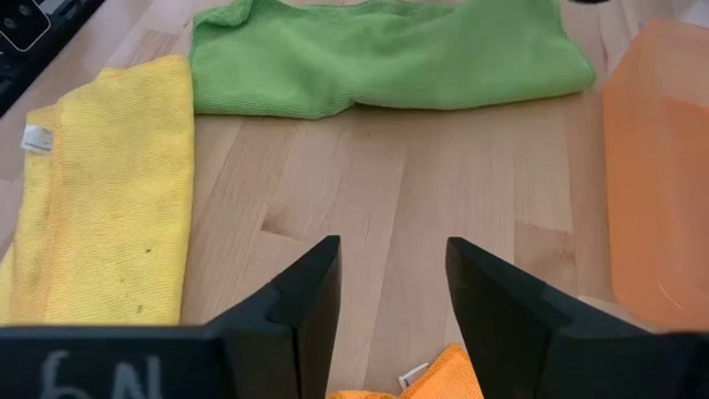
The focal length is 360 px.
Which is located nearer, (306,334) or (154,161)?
(306,334)

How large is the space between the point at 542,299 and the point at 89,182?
28.7 centimetres

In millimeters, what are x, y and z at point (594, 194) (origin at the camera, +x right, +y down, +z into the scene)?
(198, -5, 293)

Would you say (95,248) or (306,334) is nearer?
(306,334)

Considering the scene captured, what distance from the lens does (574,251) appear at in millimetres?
267

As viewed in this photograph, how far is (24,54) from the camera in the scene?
0.30 metres

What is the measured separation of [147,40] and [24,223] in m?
0.20

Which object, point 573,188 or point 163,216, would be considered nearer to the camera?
point 163,216

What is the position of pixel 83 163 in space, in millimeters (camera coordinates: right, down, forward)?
(-194, -27, 254)

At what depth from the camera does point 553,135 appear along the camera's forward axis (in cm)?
31.8

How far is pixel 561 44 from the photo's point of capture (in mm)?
362

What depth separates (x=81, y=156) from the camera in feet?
0.84

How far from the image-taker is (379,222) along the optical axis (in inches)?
10.36

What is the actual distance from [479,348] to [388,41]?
0.33m

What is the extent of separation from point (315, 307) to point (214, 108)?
265 millimetres

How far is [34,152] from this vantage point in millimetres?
254

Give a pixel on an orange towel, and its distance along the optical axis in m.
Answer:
[444, 371], 0.211 m

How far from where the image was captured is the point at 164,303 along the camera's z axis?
21.2 centimetres
